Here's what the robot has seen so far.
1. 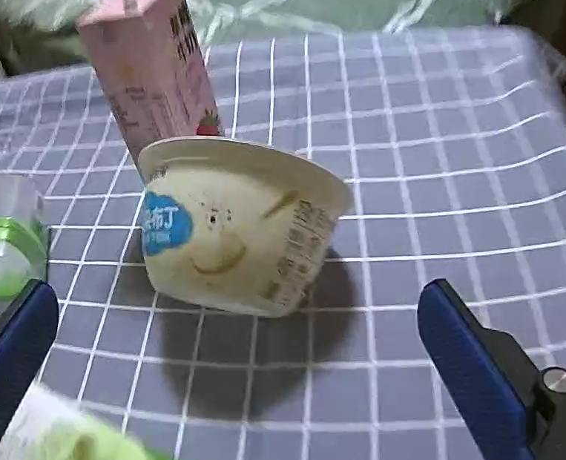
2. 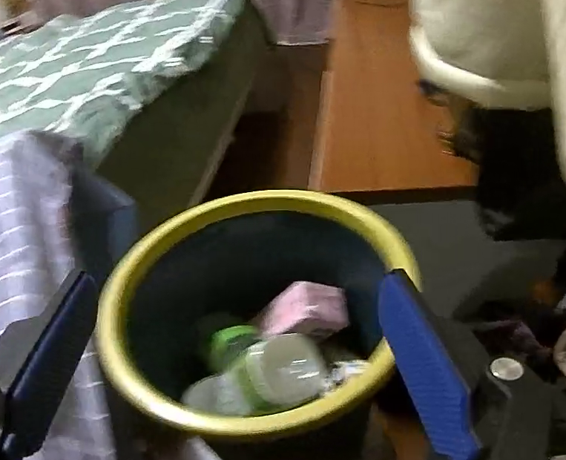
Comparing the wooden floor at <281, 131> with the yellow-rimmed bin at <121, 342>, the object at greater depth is the wooden floor.
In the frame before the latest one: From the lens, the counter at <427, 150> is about 0.258 m away.
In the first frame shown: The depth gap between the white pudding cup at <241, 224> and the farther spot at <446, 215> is 0.072 m.
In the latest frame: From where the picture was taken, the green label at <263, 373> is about 0.296 m away.
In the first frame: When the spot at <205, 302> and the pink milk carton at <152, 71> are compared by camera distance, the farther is the pink milk carton at <152, 71>.
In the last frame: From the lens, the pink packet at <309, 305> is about 0.395 m away.
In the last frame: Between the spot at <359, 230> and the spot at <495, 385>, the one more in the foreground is the spot at <495, 385>.
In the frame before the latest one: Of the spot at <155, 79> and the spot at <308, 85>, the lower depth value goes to the spot at <155, 79>.
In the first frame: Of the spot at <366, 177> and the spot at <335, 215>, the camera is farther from the spot at <366, 177>.
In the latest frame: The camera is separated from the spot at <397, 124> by 0.716 m.
